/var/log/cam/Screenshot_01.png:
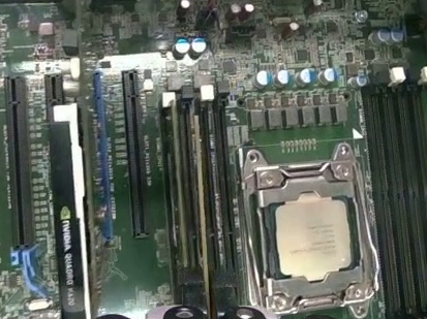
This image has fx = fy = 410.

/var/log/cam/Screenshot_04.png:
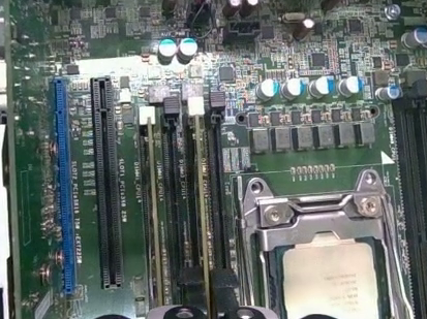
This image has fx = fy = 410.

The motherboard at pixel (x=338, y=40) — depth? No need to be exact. About 201 millimeters.
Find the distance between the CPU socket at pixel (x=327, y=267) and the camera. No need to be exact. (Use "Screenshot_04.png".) About 191 millimeters.
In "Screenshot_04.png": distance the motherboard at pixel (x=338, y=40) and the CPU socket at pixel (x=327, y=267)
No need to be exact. About 107 millimeters.
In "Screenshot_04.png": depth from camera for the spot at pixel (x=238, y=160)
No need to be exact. About 190 millimeters.
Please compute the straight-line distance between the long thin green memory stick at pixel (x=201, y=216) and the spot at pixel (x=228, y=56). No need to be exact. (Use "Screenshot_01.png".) About 93 millimeters.
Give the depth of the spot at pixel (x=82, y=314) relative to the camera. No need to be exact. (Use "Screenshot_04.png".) About 177 millimeters.
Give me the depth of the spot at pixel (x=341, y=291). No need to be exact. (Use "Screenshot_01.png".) About 246 millimeters.
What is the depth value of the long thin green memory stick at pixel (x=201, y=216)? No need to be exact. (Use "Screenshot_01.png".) About 226 millimeters.
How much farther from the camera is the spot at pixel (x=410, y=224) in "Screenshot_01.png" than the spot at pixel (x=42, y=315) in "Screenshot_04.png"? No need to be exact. 130 millimeters.
